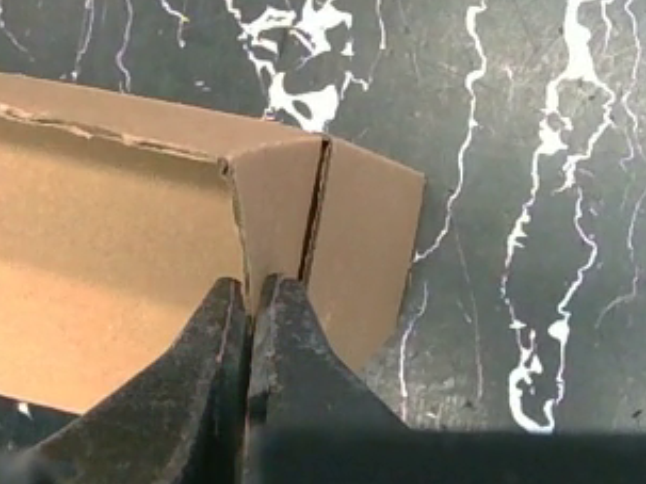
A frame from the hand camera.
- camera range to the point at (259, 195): 156 millimeters.
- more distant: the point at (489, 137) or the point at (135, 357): The point at (489, 137).
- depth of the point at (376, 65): 349 millimeters.
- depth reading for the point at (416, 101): 347 millimeters.
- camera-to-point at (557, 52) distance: 335 millimeters.
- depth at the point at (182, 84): 365 millimeters.
